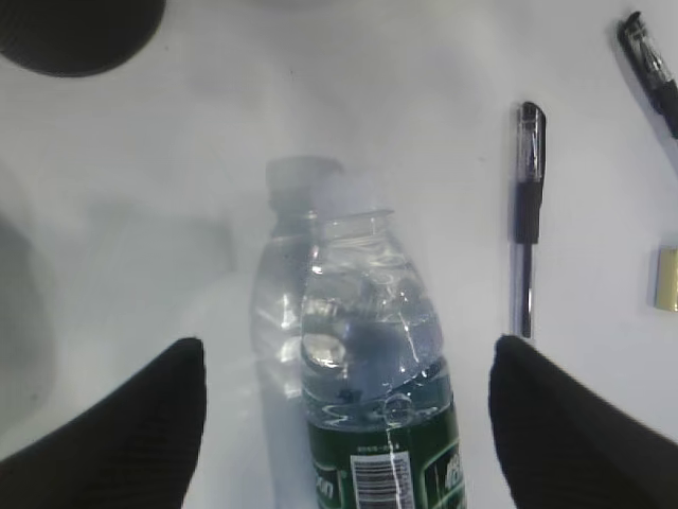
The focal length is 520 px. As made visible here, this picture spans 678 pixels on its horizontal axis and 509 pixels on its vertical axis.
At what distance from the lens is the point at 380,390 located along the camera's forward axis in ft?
0.631

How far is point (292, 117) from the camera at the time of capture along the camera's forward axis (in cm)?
23.5

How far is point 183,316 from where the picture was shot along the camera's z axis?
0.750ft

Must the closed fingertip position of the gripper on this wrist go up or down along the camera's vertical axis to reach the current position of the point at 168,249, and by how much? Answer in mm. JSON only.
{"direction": "up", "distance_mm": 26}

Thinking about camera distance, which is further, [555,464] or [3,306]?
[3,306]

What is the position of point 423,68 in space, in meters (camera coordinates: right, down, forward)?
(0.039, -0.079, 0.245)

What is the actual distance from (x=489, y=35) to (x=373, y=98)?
0.215 ft

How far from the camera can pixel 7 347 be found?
8.51 inches

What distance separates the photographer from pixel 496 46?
252 mm

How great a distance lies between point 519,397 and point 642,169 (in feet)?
0.703

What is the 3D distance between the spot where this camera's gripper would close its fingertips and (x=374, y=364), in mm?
84

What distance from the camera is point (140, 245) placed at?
0.224m

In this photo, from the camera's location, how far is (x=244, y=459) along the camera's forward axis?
236 mm

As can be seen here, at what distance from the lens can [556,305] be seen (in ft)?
0.860

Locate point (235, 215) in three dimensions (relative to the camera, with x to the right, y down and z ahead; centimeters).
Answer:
(-4.6, -1.0, 23.1)

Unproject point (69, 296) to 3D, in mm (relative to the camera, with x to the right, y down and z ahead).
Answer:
(-113, 25, 220)

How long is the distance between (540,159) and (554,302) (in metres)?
0.072

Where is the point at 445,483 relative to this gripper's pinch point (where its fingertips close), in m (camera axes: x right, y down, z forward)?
(0.037, 0.059, 0.073)

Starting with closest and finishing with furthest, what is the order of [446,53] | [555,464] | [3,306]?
1. [555,464]
2. [3,306]
3. [446,53]

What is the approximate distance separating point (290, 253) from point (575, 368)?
6.13 inches

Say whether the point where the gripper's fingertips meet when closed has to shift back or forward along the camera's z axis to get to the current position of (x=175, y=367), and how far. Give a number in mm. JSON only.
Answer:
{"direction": "back", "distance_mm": 20}

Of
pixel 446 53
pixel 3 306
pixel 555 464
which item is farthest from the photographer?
pixel 446 53

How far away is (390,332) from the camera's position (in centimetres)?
22.3

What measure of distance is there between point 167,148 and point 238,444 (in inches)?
5.30

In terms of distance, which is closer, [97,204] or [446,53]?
[97,204]

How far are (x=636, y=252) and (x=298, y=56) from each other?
19.6cm

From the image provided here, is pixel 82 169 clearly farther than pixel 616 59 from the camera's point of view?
No
